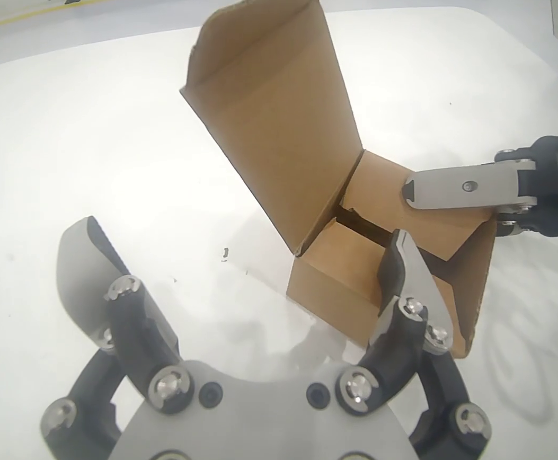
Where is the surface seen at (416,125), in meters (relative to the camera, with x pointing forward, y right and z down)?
(0.279, 0.153, -0.116)

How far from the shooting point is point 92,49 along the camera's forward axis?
342 millimetres

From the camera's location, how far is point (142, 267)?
0.20 metres

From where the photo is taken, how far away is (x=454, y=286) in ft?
0.47

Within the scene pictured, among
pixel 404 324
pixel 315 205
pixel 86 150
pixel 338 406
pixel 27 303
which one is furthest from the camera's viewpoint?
pixel 86 150

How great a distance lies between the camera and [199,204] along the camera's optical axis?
22.7 cm

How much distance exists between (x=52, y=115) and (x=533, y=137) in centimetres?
57.2

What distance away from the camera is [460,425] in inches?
2.49

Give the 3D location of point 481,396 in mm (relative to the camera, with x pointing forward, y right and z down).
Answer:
(163, 132, 108)

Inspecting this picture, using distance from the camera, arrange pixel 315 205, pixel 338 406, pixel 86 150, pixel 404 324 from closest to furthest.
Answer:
pixel 338 406
pixel 404 324
pixel 315 205
pixel 86 150

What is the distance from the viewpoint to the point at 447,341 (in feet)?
0.27

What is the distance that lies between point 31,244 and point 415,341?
0.29 metres

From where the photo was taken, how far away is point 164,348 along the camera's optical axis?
0.07 meters

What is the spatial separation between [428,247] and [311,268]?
2.81 inches

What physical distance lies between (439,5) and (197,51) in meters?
2.98

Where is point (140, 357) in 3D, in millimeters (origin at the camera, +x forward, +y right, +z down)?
(65, -37, 34)

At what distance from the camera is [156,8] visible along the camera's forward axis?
190.9 cm

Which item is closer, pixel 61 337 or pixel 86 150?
pixel 61 337

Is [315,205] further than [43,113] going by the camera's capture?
No

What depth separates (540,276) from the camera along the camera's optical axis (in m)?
0.20

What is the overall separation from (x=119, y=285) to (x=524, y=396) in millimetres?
249

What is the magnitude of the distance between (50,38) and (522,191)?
9.687 ft
